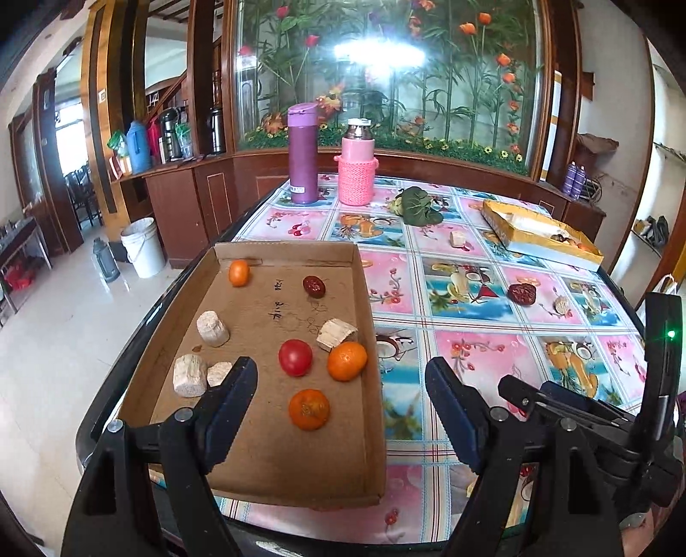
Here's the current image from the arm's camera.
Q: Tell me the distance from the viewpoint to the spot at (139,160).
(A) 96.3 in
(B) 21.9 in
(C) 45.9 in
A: (C) 45.9 in
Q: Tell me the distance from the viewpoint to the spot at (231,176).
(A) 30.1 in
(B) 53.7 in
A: (B) 53.7 in
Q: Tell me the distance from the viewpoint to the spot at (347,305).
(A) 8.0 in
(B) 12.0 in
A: (B) 12.0 in
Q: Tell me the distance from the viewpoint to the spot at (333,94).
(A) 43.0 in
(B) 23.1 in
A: (A) 43.0 in
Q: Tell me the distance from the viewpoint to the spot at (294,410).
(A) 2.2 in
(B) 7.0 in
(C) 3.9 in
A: (B) 7.0 in
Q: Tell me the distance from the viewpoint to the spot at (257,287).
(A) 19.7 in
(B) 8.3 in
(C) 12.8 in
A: (C) 12.8 in
